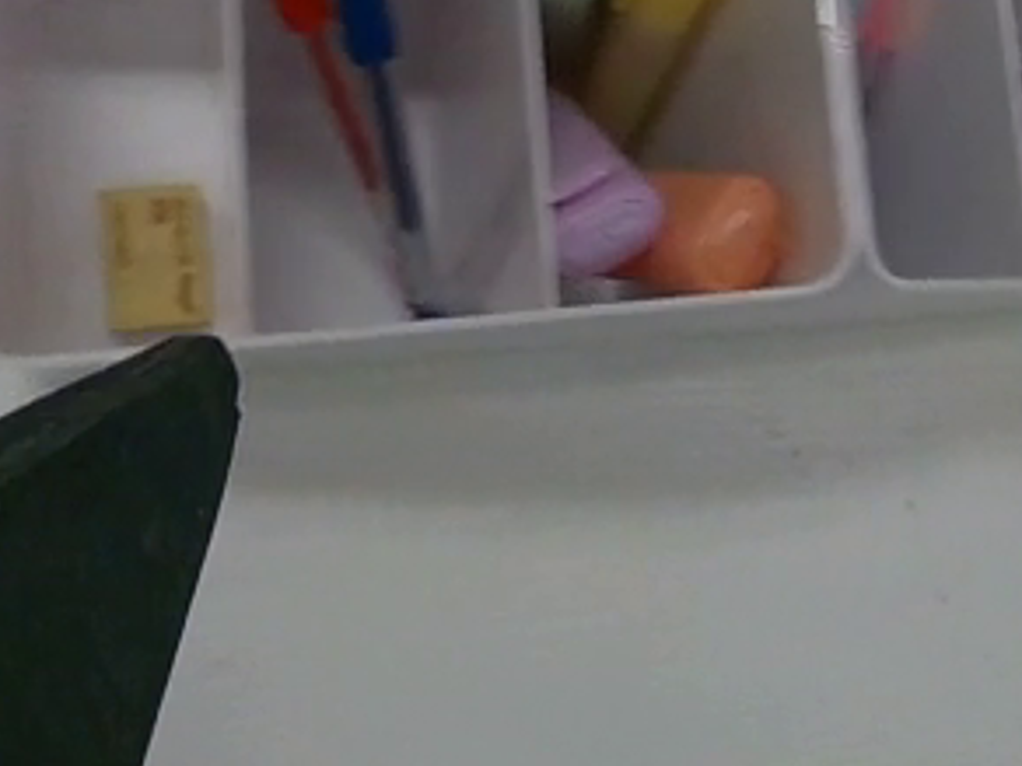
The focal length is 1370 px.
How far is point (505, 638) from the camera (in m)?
0.329
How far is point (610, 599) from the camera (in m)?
0.339
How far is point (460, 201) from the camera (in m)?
0.289
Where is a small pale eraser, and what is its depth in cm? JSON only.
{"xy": [155, 225], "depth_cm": 30.4}
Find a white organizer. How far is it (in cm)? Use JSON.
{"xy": [131, 50], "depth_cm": 31.9}
